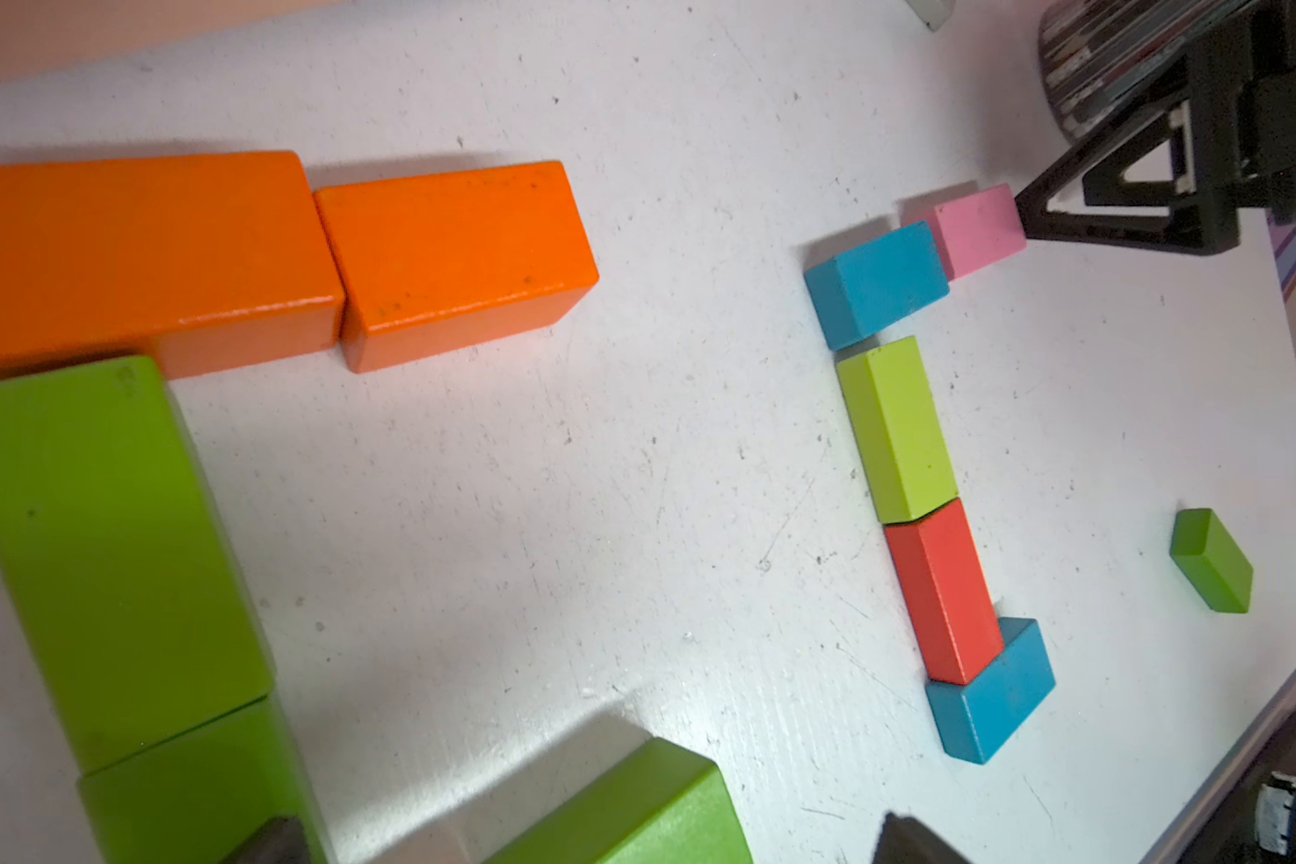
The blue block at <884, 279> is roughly 1.1 inches across.
